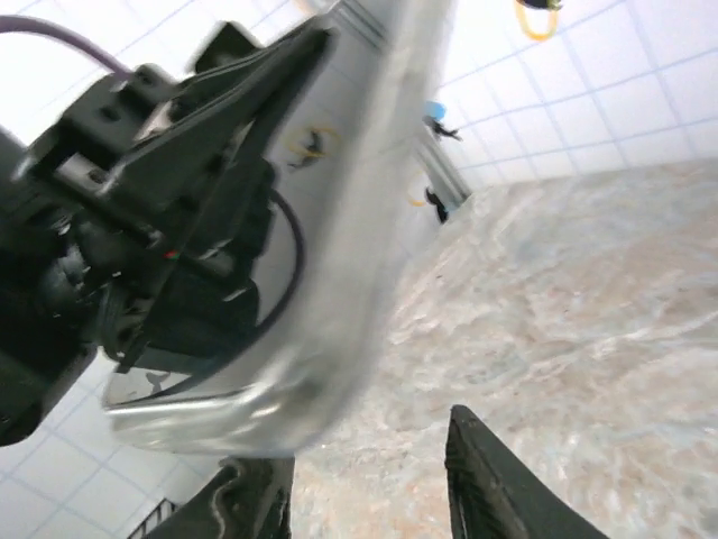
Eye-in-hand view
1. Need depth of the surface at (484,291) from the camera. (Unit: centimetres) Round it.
Around 55 cm
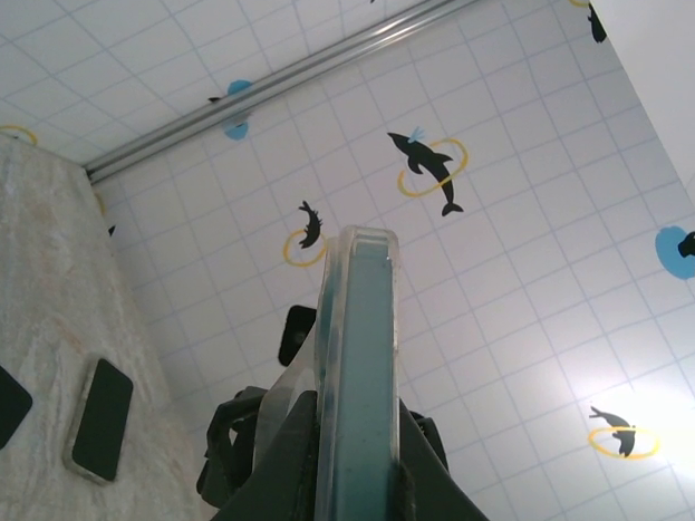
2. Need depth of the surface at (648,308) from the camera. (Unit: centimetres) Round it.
Around 75 cm
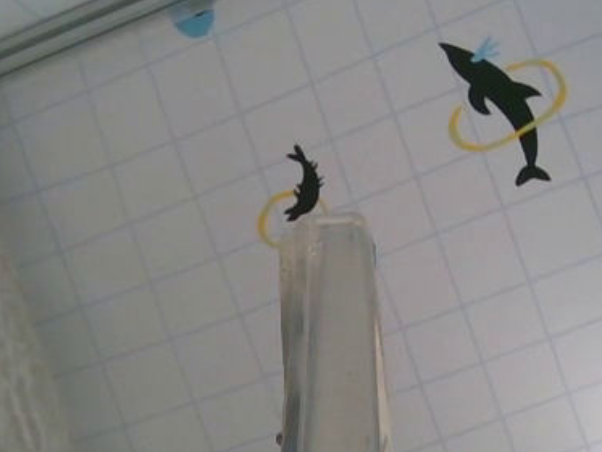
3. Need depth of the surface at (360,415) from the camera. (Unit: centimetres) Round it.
Around 7 cm
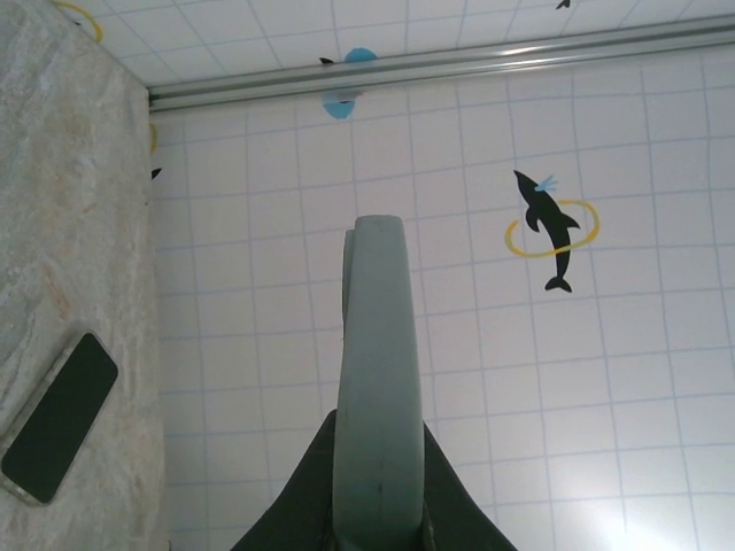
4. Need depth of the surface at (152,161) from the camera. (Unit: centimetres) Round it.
Around 69 cm
